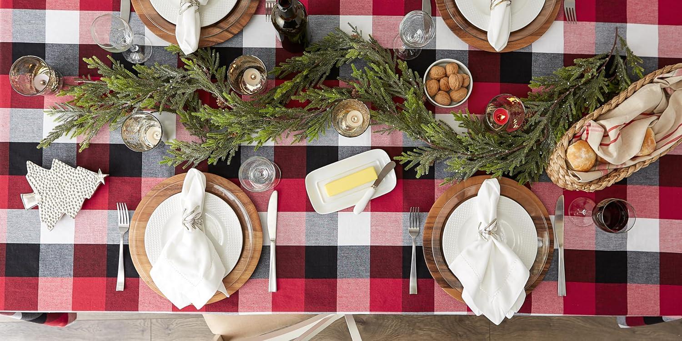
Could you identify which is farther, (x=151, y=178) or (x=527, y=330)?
(x=527, y=330)

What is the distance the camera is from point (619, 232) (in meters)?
1.13

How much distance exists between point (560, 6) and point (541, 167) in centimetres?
56

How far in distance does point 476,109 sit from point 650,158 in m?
0.50

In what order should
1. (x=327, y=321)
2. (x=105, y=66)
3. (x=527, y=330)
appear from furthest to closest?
(x=527, y=330), (x=327, y=321), (x=105, y=66)

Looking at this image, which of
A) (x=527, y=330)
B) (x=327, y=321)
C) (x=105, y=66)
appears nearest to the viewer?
(x=105, y=66)

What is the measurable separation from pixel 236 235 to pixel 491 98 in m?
0.98

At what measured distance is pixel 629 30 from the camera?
124cm

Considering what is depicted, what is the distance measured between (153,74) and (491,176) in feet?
3.82

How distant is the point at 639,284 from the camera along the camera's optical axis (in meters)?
1.22

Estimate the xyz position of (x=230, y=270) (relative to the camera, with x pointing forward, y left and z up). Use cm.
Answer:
(120, 36, -33)

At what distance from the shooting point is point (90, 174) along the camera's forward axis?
121 cm

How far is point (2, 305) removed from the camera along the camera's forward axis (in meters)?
1.21

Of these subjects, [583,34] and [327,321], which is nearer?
[583,34]

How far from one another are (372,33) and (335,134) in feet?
1.22

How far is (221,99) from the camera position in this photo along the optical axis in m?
1.18

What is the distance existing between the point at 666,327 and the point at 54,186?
9.80 feet

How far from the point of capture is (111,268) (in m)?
1.23

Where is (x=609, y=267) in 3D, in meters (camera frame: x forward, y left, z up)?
(1.23, -0.90, -0.32)

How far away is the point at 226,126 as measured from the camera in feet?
3.90

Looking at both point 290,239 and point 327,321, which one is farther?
point 327,321

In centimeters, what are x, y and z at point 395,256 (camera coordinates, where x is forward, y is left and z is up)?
(124, -19, -29)

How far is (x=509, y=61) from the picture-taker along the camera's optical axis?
125 cm
